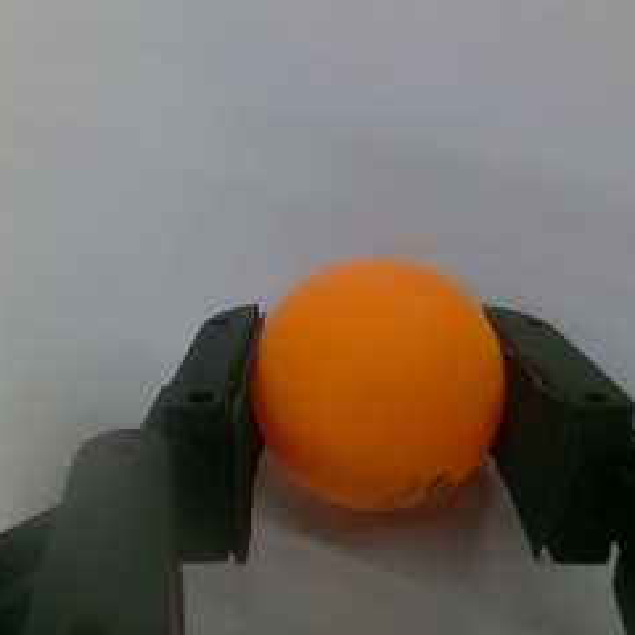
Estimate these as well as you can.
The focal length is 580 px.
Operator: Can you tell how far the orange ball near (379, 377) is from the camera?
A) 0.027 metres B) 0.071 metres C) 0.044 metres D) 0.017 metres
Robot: B) 0.071 metres
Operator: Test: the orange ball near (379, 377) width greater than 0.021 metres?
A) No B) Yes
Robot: B) Yes
